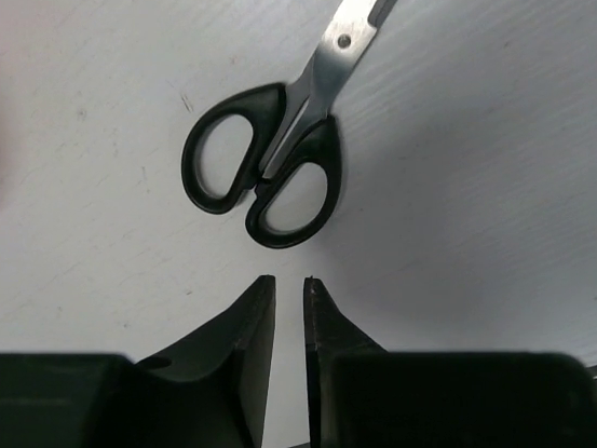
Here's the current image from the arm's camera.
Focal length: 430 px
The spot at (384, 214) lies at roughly seventeen centimetres from the camera.
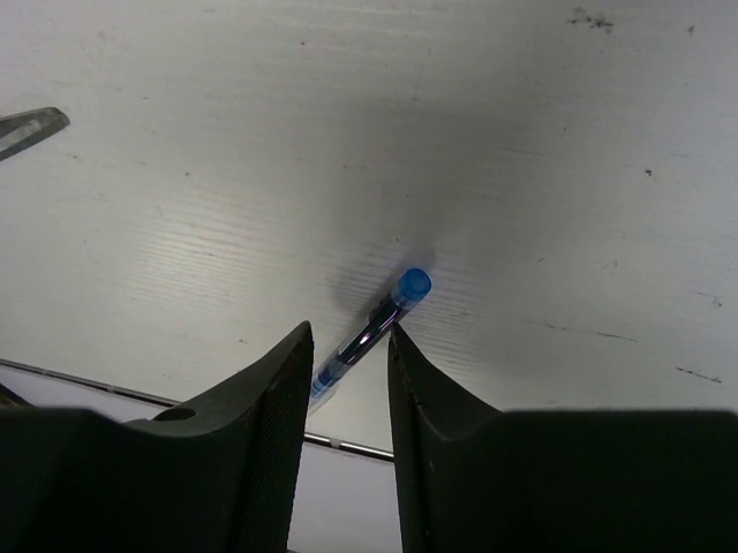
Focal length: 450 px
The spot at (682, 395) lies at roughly sixteen centimetres from the camera.
